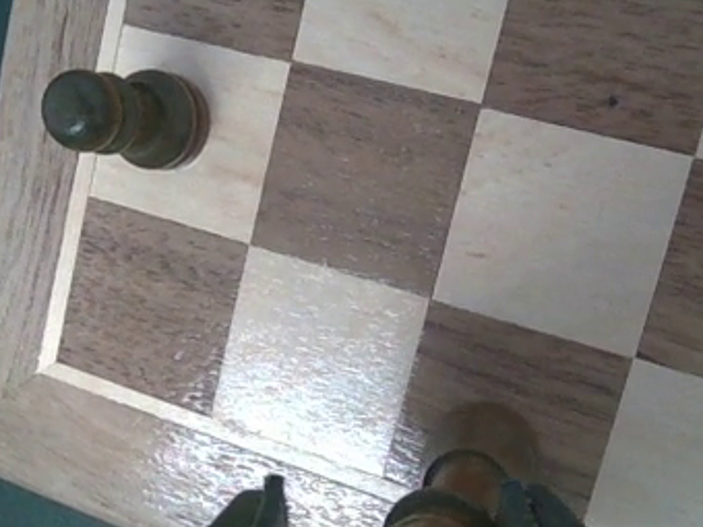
Q: what depth is the spot at pixel x=435, y=381 at
In millimetres, please.
A: About 124 mm.
Q: Which one is more in the foreground, the spot at pixel x=149, y=302 or the spot at pixel x=631, y=244?
A: The spot at pixel x=631, y=244.
Q: So which is further, the spot at pixel x=472, y=116 or the spot at pixel x=46, y=474?
A: The spot at pixel x=46, y=474.
Q: How far does the camera sit from the spot at pixel x=199, y=523? In millimetres, please.
A: About 137 mm.
